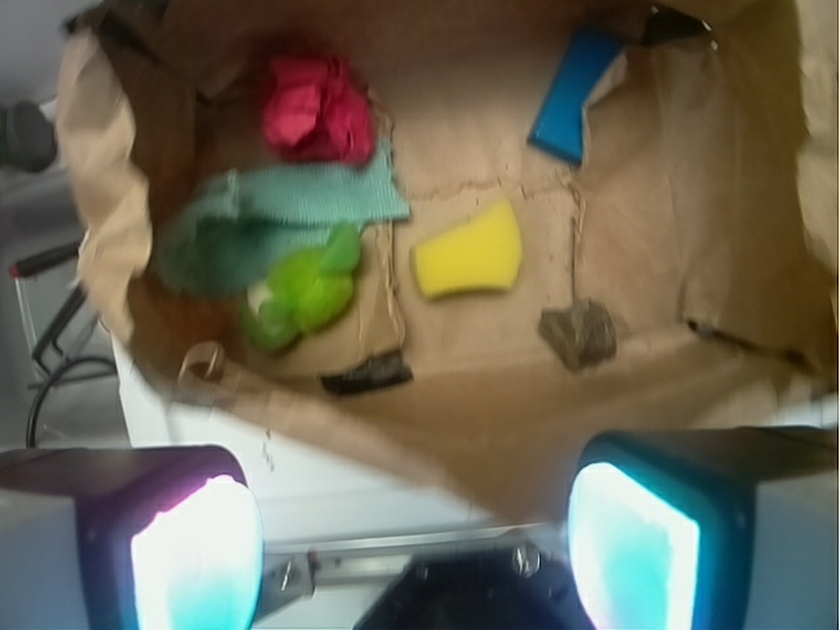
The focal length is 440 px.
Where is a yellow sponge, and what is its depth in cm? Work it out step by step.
Position in the image: (469, 251)
Edge pixels: (420, 291), (520, 235)
Apparent span = √((520 - 420)² + (291 - 235)²) = 115 px
Physical span ≈ 5.8 cm
Depth = focal length × physical span / apparent span = 440 × 5.8 / 115 = 22.2 cm
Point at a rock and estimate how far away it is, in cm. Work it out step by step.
Position in the image: (579, 334)
Edge pixels: (547, 343), (613, 325)
Apparent span = √((613 - 547)² + (343 - 325)²) = 68 px
Physical span ≈ 3.5 cm
Depth = focal length × physical span / apparent span = 440 × 3.5 / 68 = 22.6 cm
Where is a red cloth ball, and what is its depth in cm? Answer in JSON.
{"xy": [318, 110], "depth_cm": 18.8}
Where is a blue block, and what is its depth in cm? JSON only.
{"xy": [574, 95], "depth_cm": 21.3}
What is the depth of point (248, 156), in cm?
23.7
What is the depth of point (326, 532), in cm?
25.1
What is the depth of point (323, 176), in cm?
23.0
